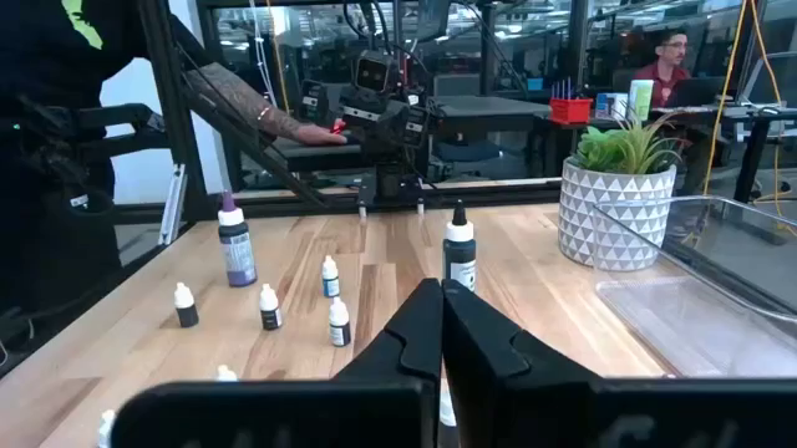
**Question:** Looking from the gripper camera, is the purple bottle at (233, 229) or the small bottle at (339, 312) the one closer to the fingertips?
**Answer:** The small bottle.

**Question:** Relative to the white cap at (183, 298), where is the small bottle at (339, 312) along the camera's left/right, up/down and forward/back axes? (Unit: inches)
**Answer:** Right by 6.6 inches, down by 0.2 inches and back by 1.6 inches.

